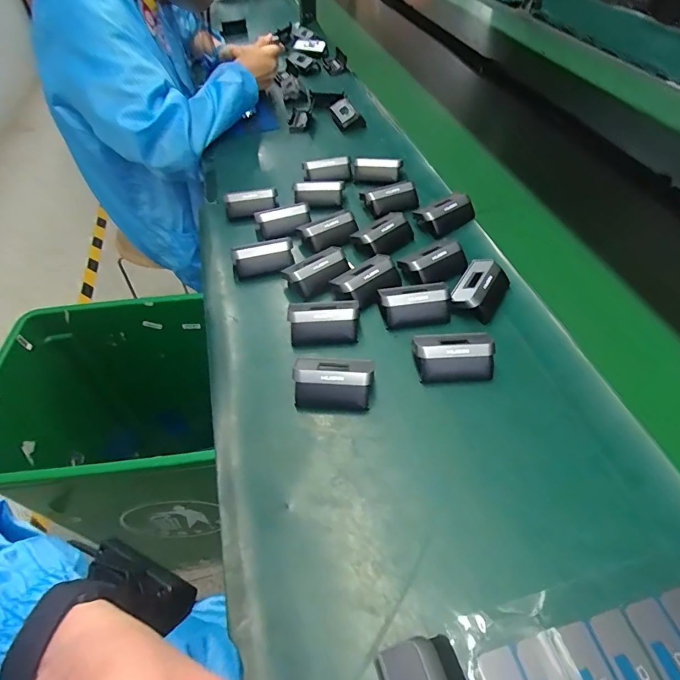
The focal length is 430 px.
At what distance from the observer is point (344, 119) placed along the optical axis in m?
0.764

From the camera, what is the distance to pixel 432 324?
45.6 cm

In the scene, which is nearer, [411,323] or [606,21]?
[411,323]

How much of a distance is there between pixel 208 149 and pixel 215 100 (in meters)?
0.091

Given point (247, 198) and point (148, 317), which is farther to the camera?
point (148, 317)

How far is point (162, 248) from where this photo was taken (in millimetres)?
937

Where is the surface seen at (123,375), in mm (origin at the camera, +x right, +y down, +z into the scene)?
(-428, 70, 852)

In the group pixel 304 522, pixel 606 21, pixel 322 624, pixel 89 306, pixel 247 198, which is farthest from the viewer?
pixel 606 21

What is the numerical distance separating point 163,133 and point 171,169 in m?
0.062

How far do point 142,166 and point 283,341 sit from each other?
0.506 meters

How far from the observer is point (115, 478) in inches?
21.33

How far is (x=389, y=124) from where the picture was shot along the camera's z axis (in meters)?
0.751

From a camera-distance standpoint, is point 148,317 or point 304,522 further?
point 148,317

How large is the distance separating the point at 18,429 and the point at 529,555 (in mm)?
975

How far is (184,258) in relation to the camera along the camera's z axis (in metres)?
0.900

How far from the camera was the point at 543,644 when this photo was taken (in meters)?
0.275

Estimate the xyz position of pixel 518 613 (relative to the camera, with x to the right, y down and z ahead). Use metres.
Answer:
(0.119, 0.182, 0.287)

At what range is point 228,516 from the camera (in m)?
0.333

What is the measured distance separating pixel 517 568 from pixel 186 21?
113.1 centimetres

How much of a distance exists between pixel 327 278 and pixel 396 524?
0.897ft

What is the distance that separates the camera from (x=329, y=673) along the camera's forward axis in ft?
0.888

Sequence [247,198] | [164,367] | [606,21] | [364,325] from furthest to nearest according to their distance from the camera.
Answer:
[606,21]
[164,367]
[247,198]
[364,325]

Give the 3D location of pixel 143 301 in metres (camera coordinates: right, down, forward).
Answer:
(-0.326, -0.063, 0.715)
